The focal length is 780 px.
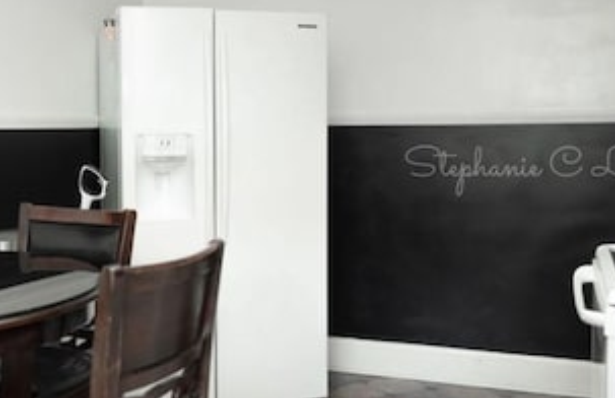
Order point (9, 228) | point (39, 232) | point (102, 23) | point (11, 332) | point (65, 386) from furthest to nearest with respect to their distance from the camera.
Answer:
point (102, 23) > point (9, 228) > point (39, 232) > point (65, 386) > point (11, 332)

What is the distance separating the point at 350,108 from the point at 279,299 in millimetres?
1120

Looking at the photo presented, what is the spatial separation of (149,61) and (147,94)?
0.46 feet

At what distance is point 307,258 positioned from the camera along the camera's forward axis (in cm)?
352

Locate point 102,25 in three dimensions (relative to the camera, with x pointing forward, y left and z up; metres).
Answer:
(3.74, 1.02, 0.86)

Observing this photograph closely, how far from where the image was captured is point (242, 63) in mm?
3364

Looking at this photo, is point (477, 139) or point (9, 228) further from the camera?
point (477, 139)

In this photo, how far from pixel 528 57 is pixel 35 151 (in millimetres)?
2326

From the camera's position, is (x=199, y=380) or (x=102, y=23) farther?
(x=102, y=23)

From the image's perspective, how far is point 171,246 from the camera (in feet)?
10.9

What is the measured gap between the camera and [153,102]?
10.7ft

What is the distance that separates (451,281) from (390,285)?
1.00 feet

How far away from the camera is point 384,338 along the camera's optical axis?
408cm

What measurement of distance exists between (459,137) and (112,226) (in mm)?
2071

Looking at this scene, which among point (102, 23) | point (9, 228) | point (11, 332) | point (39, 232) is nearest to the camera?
point (11, 332)

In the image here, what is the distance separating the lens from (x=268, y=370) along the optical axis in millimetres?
3474

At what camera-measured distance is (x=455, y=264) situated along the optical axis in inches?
155

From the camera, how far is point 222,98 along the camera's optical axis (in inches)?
132

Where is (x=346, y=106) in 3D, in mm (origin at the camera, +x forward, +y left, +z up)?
(4044, -192, 480)

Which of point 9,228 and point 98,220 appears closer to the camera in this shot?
point 98,220

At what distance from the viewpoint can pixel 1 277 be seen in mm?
1846

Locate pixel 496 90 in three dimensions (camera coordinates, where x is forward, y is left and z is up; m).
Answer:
(3.83, -0.90, 0.53)

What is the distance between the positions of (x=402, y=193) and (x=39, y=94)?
1845 mm
